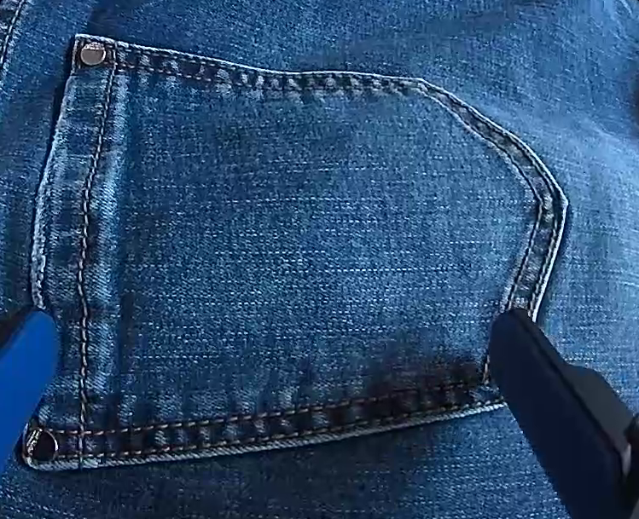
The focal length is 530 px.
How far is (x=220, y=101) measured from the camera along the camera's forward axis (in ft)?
0.475

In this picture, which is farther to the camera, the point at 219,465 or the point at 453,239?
the point at 453,239

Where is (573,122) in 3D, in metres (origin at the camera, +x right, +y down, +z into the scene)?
(0.094, -0.046, 0.171)

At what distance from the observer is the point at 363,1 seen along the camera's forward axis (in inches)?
6.78

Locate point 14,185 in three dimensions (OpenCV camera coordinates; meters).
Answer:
(-0.076, -0.016, 0.115)

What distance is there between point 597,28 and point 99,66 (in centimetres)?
20.3

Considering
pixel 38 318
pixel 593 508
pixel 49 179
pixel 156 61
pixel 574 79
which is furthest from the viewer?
pixel 574 79

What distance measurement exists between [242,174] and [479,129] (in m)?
0.071

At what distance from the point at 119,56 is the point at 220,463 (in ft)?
0.381

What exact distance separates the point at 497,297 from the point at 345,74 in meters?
0.081

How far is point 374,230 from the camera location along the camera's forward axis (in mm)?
128

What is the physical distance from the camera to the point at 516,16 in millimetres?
180

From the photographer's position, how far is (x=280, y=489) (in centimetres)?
10.1

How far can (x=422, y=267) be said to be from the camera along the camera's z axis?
0.127 meters

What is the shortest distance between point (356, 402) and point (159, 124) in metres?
0.088

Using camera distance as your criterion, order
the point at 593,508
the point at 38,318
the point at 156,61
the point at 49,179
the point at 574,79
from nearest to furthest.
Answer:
the point at 593,508, the point at 38,318, the point at 49,179, the point at 156,61, the point at 574,79

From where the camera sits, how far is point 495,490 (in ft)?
0.348

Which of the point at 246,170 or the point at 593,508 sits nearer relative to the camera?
the point at 593,508

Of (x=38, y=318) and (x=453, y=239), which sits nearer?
(x=38, y=318)

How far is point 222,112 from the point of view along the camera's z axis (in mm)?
143

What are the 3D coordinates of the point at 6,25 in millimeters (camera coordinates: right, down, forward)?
(-95, -69, 127)

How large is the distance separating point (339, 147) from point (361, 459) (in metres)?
0.079

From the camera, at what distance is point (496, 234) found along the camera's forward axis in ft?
0.437
